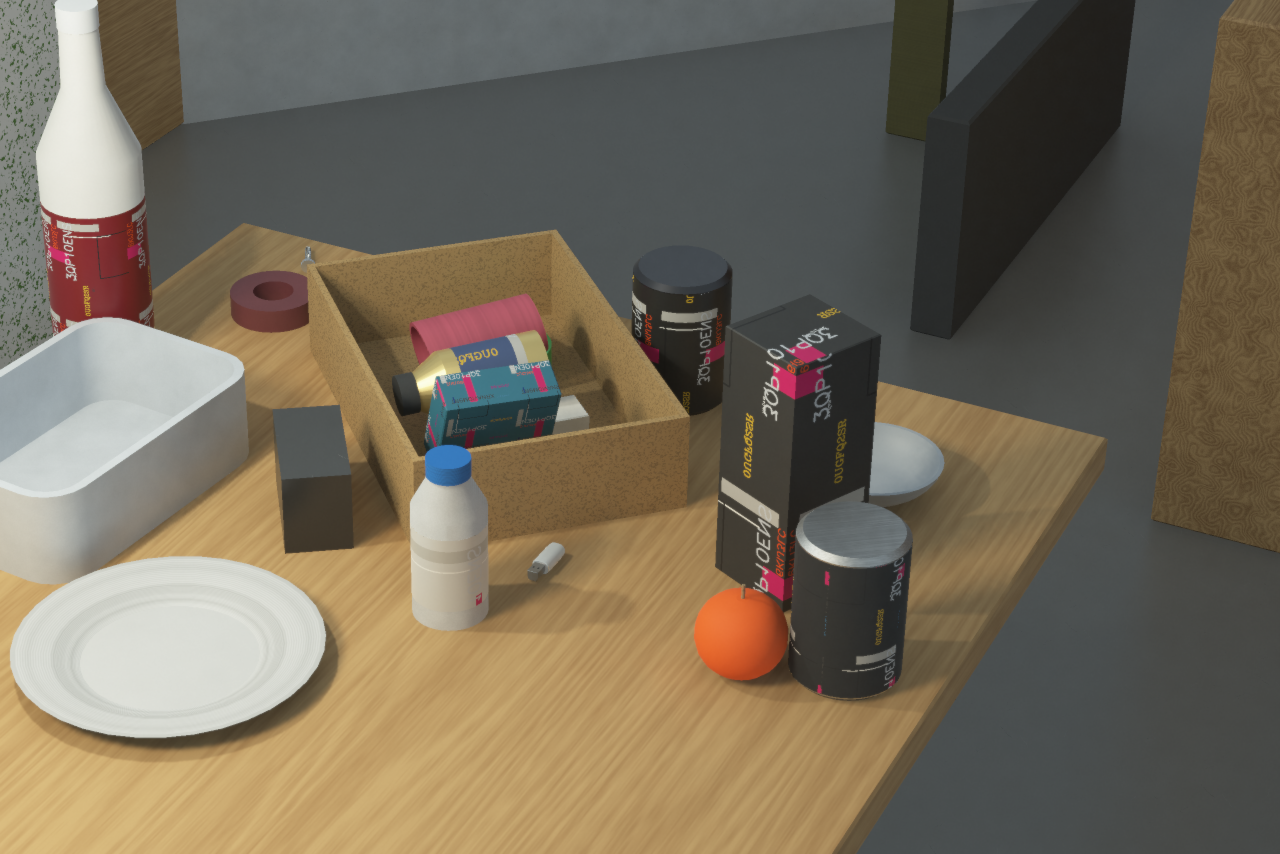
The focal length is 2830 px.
Estimate depth: the can near (849, 600). Use m. Reply in plain English. Answer: The can near (849, 600) is at a depth of 1.77 meters.
Depth reading at the plug near (545, 561)? Use m. Reply in plain English. Answer: The depth at the plug near (545, 561) is 1.93 meters.
How far from the plug near (545, 561) is the can near (849, 600)? Use m. Reply in plain English. Answer: Between the can near (849, 600) and the plug near (545, 561), the distance is 0.25 meters.
Please report the distance between the lens and the bin near (94, 421). Use m. Reply in plain English. Answer: The bin near (94, 421) sits 2.09 meters from the camera.
